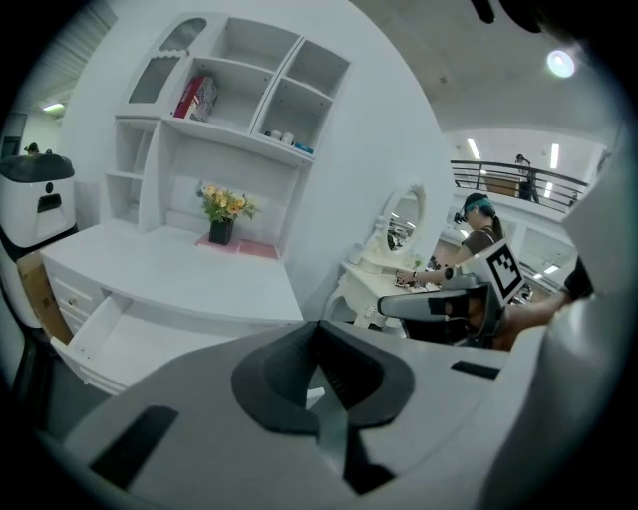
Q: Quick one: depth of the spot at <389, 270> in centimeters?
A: 124.0 centimetres
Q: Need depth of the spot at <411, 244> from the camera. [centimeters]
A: 140.4 centimetres
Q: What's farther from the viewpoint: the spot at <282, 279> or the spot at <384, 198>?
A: the spot at <384, 198>
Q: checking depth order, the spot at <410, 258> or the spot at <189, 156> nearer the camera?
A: the spot at <189, 156>
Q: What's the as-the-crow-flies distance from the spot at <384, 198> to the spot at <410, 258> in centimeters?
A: 75.0 centimetres
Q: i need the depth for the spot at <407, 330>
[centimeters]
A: 17.5 centimetres
